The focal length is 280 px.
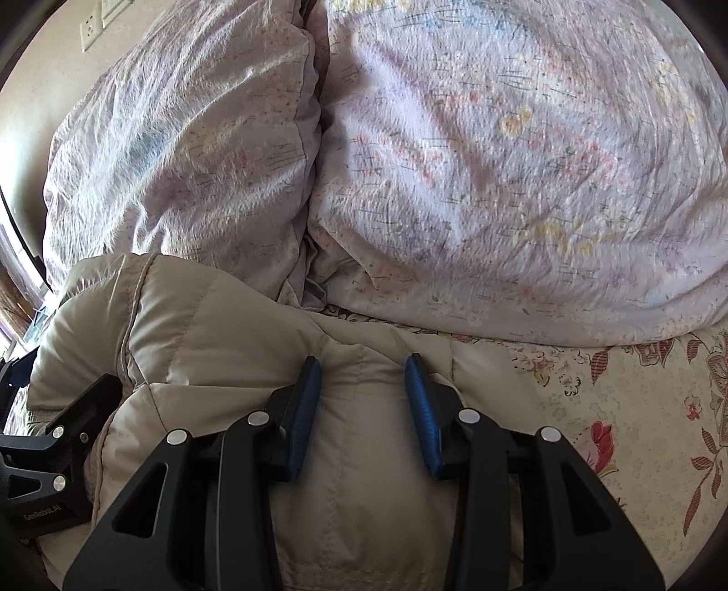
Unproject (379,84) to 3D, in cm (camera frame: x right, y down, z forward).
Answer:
(1.0, -12.8, 13.4)

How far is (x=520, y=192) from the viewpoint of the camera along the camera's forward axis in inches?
5.16

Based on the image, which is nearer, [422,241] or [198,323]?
[198,323]

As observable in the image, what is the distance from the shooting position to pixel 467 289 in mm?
171

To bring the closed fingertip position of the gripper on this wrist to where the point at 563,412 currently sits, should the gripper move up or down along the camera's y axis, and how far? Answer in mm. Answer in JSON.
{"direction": "down", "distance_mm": 30}

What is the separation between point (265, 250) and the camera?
6.89 inches

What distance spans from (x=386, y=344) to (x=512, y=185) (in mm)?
110

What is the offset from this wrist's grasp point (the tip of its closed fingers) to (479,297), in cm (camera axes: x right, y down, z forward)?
(7.5, -3.6, 4.2)

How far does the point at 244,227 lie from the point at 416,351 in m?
0.130

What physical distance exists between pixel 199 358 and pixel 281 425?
2.04 inches

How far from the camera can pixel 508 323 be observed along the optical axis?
0.529ft

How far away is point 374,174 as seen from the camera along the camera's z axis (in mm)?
159

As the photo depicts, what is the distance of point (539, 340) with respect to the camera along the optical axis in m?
0.151

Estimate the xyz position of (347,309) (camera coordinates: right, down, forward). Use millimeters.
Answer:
(-11, 10, 193)

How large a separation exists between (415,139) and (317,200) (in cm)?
7.4

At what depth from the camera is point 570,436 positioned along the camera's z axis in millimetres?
109

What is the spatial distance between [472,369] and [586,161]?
0.435 feet

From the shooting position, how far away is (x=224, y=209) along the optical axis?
0.162 metres

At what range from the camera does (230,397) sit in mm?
99

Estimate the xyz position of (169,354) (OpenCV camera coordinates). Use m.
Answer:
(-0.081, 0.025, 0.096)

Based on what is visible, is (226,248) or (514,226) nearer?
(514,226)

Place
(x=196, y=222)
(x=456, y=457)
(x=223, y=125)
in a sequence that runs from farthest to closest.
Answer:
(x=196, y=222)
(x=223, y=125)
(x=456, y=457)

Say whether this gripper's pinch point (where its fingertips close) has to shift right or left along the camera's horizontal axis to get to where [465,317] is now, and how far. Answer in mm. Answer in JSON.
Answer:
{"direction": "right", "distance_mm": 65}

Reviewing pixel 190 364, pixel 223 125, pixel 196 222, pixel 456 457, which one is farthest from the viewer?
pixel 196 222

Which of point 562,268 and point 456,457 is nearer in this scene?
point 456,457

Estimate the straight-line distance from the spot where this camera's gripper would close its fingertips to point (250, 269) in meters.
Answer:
0.104

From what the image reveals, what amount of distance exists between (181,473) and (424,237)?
0.161 m
